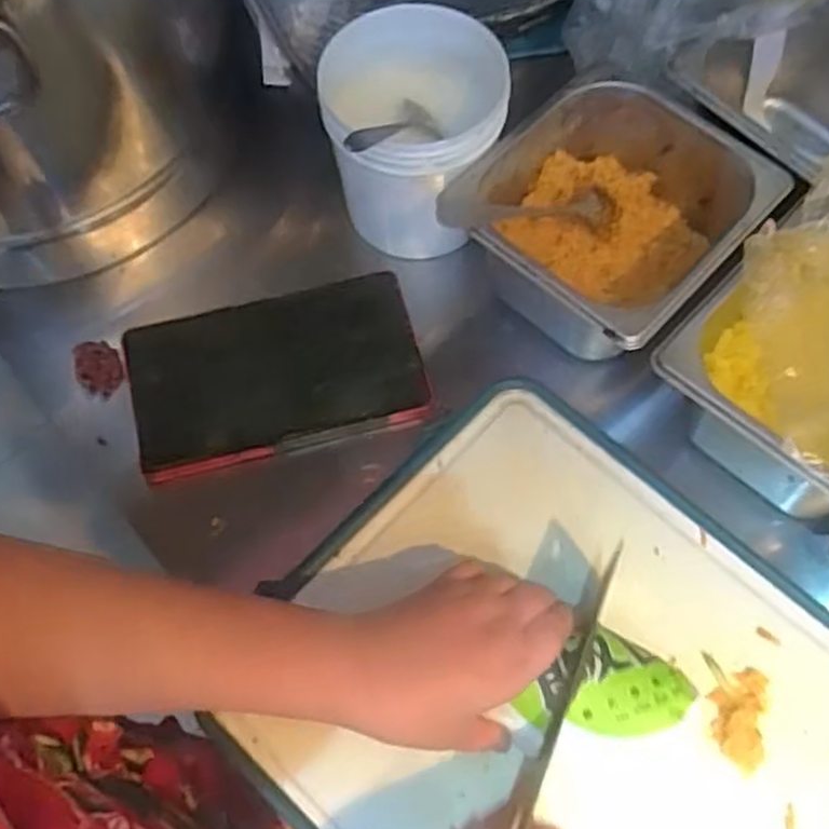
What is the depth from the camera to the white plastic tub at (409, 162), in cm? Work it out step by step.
Edge pixels: (412, 3), (412, 260)
Actual size across the view ≈ 18.0 cm
Apparent size = 260 - 3 = 257 px
Focal length ≈ 820 px
Distance = focal length · actual size / apparent size = 820 · 18.0 / 257 = 57.4 cm
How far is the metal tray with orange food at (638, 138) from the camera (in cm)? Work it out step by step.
Edge pixels: (694, 113), (510, 308)
Actual size across the view ≈ 18.1 cm
Apparent size = √((694 - 510)² + (308 - 113)²) = 268 px
Distance = focal length · actual size / apparent size = 820 · 18.1 / 268 = 55.4 cm
